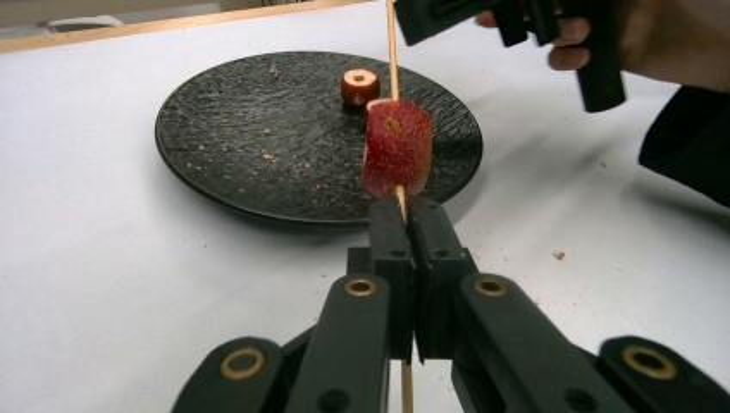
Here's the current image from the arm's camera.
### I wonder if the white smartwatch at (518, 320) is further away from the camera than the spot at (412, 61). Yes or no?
No white smartwatch in view, so I can't say.

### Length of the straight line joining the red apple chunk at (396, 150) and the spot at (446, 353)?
About 6.1 cm, straight-line.

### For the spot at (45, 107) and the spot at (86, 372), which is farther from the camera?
The more distant is the spot at (45, 107).

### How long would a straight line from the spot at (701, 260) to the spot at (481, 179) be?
Just about 13.4 cm.

